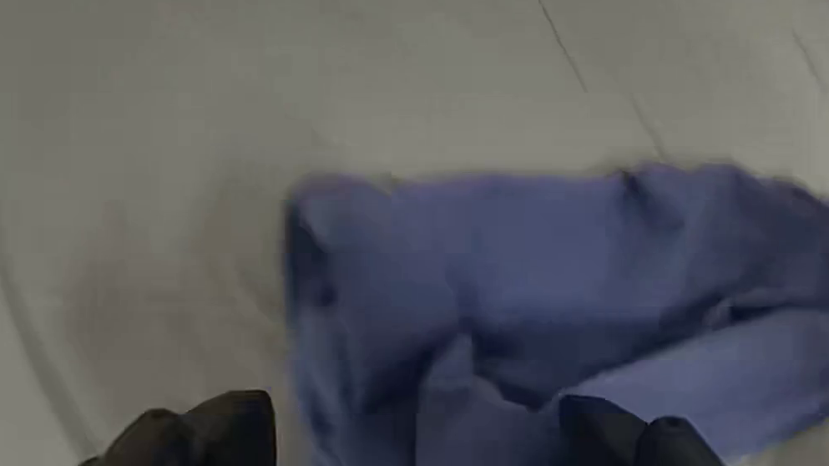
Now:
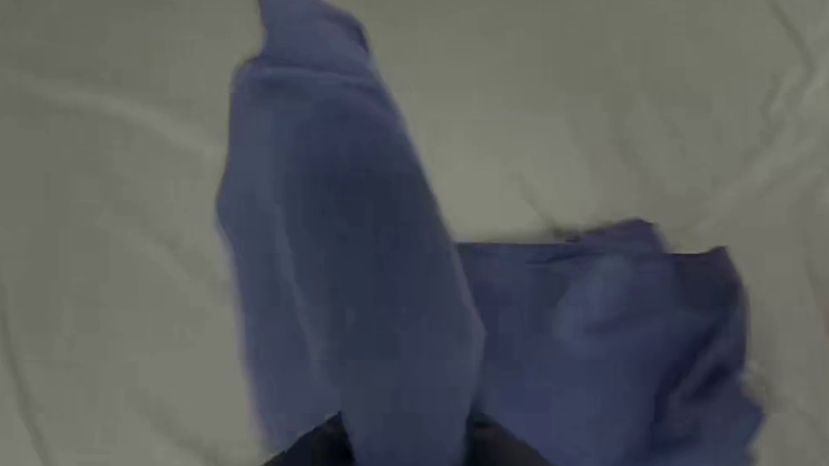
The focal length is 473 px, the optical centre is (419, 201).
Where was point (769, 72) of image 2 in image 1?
[790, 89]
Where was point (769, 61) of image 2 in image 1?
[790, 80]
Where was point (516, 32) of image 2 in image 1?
out of view
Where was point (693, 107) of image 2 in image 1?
[739, 92]
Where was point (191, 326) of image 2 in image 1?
[264, 149]
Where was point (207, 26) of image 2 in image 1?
out of view
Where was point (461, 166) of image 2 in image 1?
[567, 68]
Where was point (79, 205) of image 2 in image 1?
out of view
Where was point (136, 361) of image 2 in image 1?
[175, 180]
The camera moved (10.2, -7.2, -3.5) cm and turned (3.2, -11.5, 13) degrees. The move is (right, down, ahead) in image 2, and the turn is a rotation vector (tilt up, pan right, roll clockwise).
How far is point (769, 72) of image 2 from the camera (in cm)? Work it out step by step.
Same point in image 1: (790, 89)
Lens distortion: too large to triangulate
Estimated depth ≈ 35.3 cm
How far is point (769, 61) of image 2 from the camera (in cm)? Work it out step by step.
Same point in image 1: (790, 80)
Lens distortion: too large to triangulate
Estimated depth ≈ 36.0 cm
